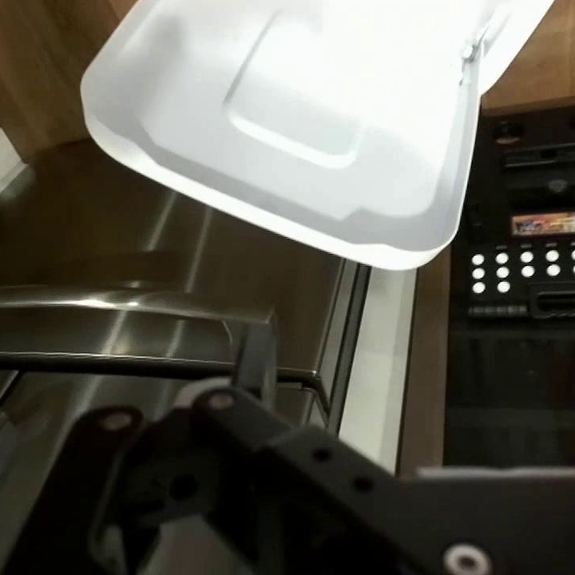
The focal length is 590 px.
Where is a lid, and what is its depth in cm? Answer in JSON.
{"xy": [299, 152], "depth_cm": 42.3}
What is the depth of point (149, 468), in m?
0.107
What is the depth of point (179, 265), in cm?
94.1
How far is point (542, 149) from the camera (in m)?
1.028
